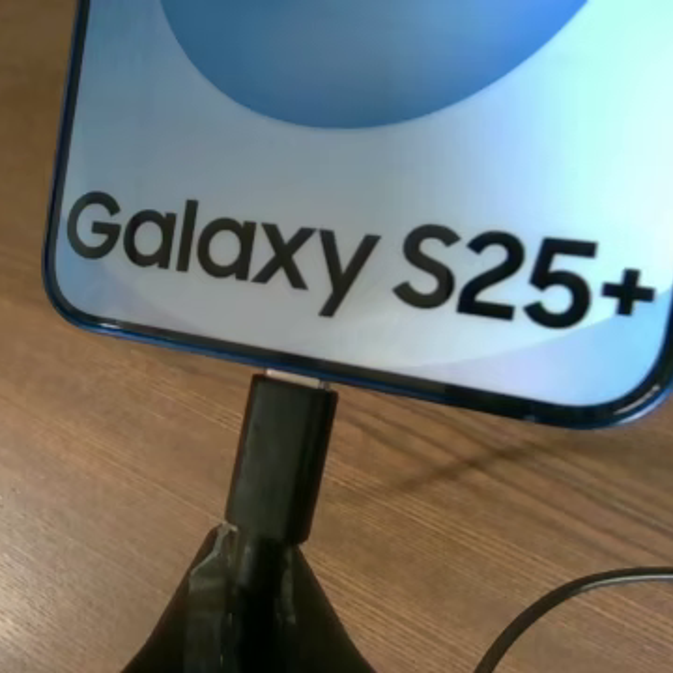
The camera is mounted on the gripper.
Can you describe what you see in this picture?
A phone showing the text "Galaxy S25+" on a pale blue screen is over a brown wood-grain surface, with a black connector at its bottom edge and a dark cable curving at the lower right.
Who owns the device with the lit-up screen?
I can't tell who owns it from this photo.
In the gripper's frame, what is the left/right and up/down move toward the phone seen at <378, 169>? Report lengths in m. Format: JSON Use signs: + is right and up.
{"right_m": 0.013, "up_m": 0.060}
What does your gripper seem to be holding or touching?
A black cable connector
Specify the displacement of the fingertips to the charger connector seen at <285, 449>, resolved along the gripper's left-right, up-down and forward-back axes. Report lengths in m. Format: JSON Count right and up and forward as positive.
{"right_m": 0.004, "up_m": 0.023, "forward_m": -0.003}
